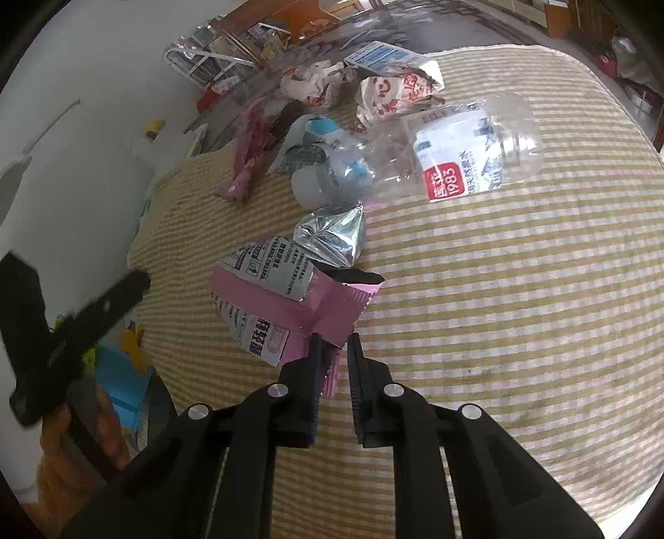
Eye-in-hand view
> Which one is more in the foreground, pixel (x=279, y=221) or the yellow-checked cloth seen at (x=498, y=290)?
The yellow-checked cloth seen at (x=498, y=290) is nearer the lens.
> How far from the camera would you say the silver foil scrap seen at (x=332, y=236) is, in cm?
About 14.8 cm.
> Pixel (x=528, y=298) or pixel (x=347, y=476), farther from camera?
It would be pixel (x=347, y=476).
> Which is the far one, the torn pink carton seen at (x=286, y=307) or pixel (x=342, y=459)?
Pixel (x=342, y=459), by depth.
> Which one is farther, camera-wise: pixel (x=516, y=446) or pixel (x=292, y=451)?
Pixel (x=292, y=451) sits farther back.
